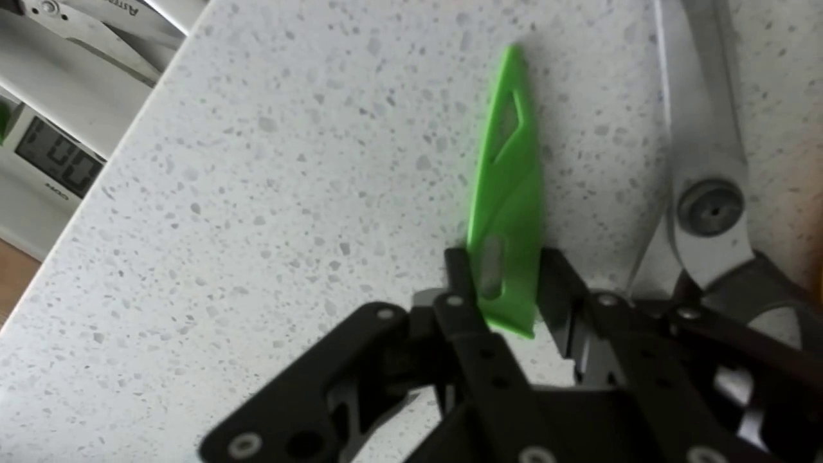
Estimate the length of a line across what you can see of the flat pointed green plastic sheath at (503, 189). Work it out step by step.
Actual size: about 2.4 cm
Endpoints: (473, 187), (544, 193)
Size in pixels = sqrt((544 - 473)^2 + (193 - 187)^2) = 71 px
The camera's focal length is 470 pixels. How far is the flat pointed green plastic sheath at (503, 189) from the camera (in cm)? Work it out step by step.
Depth = focal length * actual size / size in pixels = 470 * 2.4 / 71 = 15.9 cm
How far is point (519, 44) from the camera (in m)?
0.135
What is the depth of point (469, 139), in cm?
14.9
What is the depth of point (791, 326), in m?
0.170
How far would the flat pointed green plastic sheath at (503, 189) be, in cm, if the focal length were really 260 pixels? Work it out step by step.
Depth = focal length * actual size / size in pixels = 260 * 2.4 / 71 = 8.8 cm
